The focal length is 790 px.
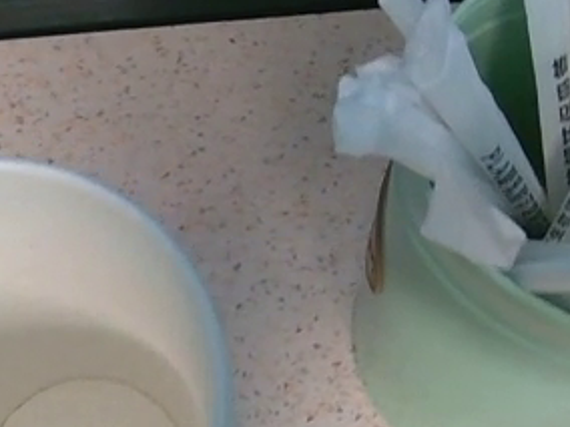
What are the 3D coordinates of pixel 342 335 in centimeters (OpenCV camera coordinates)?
(2.3, 5.1, 32.8)

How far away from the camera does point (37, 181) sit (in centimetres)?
14.8

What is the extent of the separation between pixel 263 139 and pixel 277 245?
0.05 meters

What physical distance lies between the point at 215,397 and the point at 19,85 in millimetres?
294

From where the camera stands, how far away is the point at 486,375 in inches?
8.25

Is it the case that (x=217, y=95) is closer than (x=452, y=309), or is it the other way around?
(x=452, y=309)

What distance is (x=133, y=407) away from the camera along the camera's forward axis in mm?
226

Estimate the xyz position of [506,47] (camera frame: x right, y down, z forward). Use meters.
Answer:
(0.056, -0.042, 0.217)

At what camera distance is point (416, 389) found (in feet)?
0.85

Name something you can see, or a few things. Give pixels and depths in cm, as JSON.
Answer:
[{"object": "pale green cup", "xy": [482, 367], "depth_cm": 20.8}]

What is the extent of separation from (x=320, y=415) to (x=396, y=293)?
0.346ft

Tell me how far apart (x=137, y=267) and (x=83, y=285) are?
23mm

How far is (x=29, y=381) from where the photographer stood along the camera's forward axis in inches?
8.52

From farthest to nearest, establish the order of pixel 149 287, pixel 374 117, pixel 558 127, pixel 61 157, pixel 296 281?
1. pixel 61 157
2. pixel 296 281
3. pixel 558 127
4. pixel 149 287
5. pixel 374 117

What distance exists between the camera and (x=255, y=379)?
319mm

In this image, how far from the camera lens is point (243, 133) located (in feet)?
1.22

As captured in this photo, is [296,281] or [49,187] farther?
[296,281]

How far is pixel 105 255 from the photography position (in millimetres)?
164
